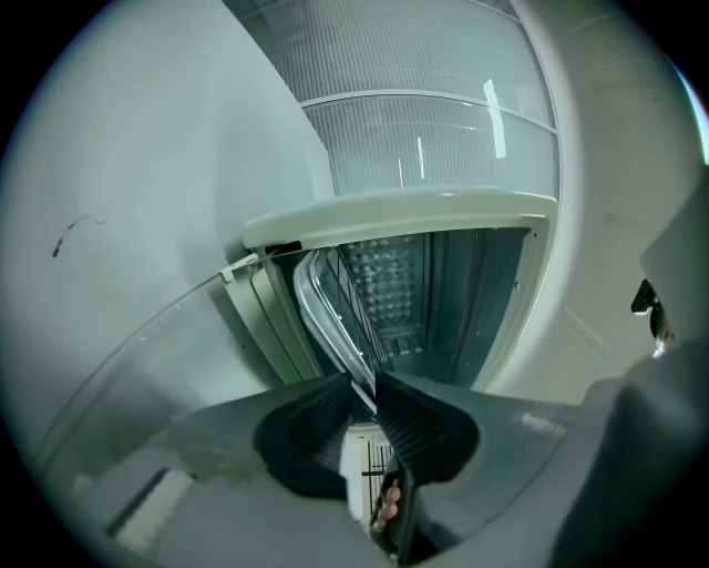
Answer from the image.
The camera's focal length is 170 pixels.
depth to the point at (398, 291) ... 0.39 m
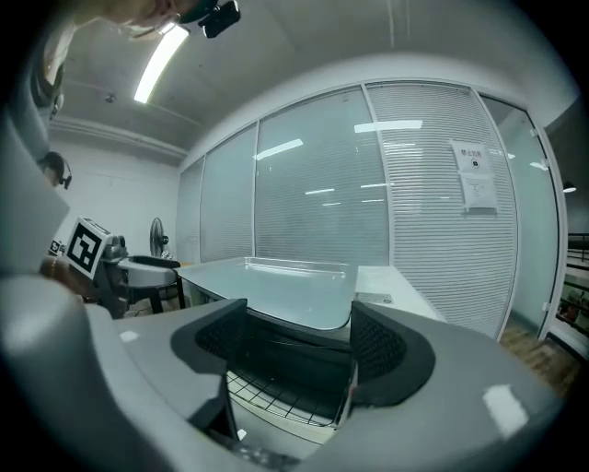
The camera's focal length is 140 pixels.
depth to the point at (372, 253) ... 0.79 m
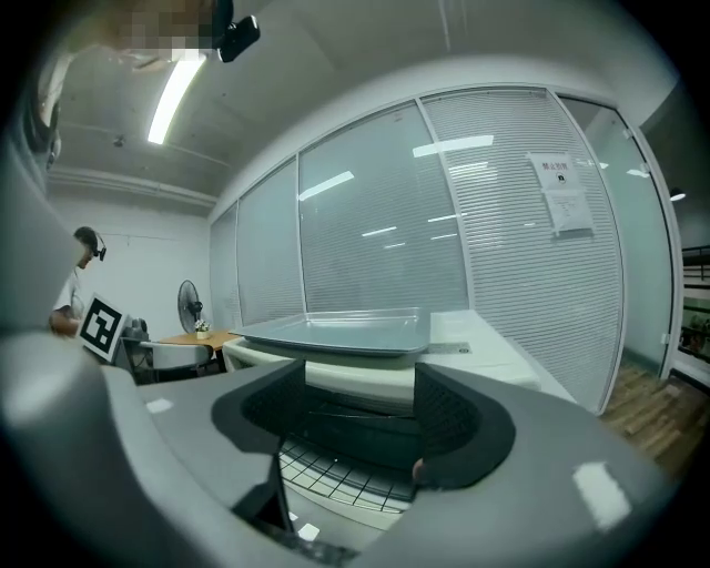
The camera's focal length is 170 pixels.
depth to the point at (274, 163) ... 1.42 m
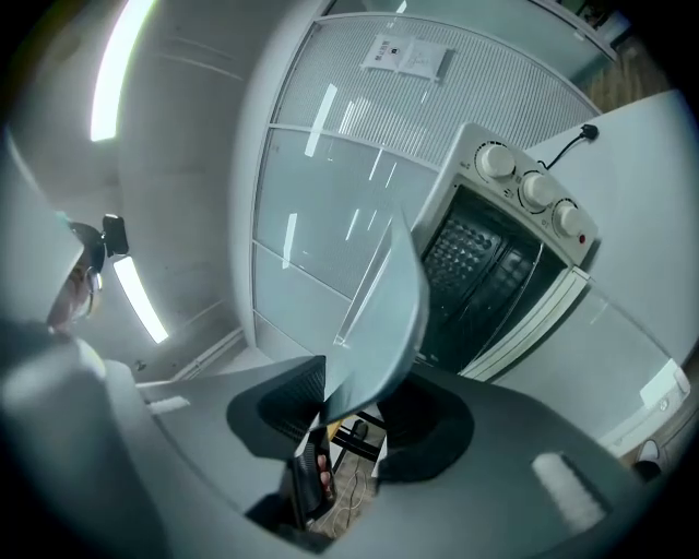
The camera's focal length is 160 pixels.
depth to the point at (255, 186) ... 1.26 m
